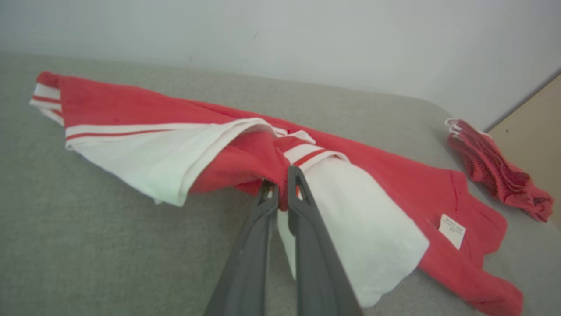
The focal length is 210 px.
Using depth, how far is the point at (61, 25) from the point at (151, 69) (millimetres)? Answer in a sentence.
The distance separating the point at (61, 25) and the point at (151, 69) is roughly 239 millimeters.
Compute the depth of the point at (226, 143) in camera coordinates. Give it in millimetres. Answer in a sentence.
The point at (226, 143) has a depth from the camera of 118 millimeters.
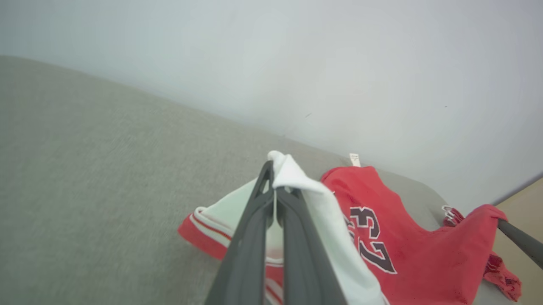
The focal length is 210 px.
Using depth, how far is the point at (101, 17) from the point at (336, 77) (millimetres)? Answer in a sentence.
The distance separating the point at (101, 17) and the point at (336, 77) is roughly 520 millimeters.
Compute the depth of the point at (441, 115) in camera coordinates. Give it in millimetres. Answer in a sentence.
The point at (441, 115) has a depth from the camera of 635 millimeters.
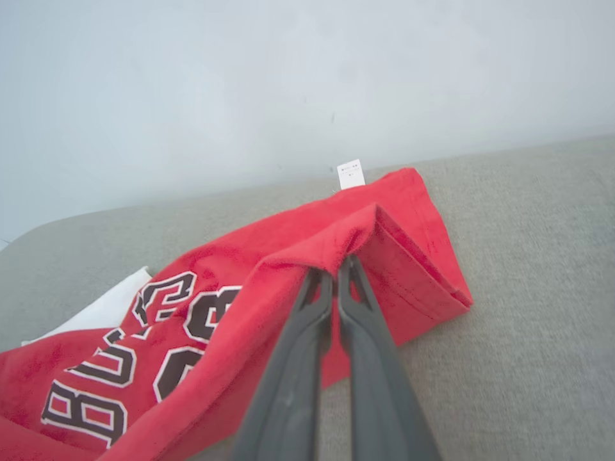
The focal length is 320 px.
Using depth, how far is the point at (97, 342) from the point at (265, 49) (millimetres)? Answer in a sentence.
The distance separating the point at (97, 342) and the point at (265, 49) is roughly 402 millimeters.
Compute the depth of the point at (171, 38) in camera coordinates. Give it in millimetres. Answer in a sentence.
The point at (171, 38) has a depth from the camera of 465 millimeters.
